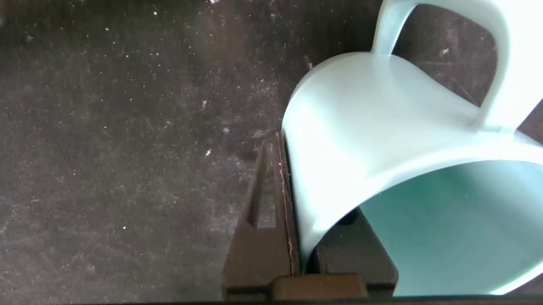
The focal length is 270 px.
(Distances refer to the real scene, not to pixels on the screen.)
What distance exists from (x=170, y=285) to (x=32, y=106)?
0.492 feet

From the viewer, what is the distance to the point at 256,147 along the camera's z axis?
0.161m

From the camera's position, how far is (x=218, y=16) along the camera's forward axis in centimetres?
12.4

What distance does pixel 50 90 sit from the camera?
128 millimetres

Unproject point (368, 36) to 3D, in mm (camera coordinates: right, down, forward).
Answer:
(52, -59, 139)

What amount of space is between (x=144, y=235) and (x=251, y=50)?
0.136 m

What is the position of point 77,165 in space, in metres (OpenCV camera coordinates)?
(-0.103, 0.008, 0.149)

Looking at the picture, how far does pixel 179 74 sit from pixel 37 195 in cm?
10.9

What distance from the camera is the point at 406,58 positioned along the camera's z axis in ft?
0.491

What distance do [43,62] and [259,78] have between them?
98mm

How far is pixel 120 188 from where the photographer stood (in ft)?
0.525

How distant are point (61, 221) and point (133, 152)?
68mm

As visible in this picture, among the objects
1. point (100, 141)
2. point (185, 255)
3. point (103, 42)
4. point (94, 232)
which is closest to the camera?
point (103, 42)

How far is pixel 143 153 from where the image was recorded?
15.2cm

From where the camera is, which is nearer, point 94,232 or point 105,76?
point 105,76

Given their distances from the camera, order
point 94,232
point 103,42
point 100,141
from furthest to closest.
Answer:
point 94,232 → point 100,141 → point 103,42

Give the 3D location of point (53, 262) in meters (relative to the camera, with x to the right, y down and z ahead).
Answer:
(-0.140, 0.073, 0.179)

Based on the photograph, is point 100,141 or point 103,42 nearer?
point 103,42

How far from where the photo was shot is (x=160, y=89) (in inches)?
5.35

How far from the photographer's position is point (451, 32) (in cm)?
14.6

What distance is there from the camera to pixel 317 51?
13.9cm

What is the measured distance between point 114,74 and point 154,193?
72 millimetres

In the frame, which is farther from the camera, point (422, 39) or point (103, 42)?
point (422, 39)
